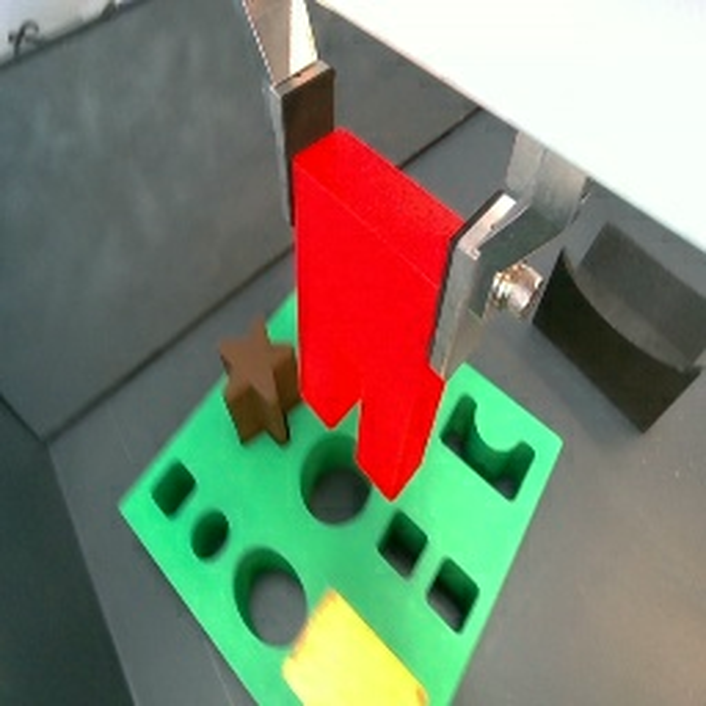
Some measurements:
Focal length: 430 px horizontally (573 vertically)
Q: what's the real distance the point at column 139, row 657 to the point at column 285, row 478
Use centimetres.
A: 14.4 centimetres.
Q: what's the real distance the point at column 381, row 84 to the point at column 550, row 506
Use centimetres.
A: 37.6 centimetres.
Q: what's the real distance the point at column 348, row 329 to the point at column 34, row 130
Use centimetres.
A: 34.5 centimetres.
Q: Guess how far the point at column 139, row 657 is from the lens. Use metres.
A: 0.310 metres.
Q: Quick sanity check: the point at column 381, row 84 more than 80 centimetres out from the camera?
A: No.
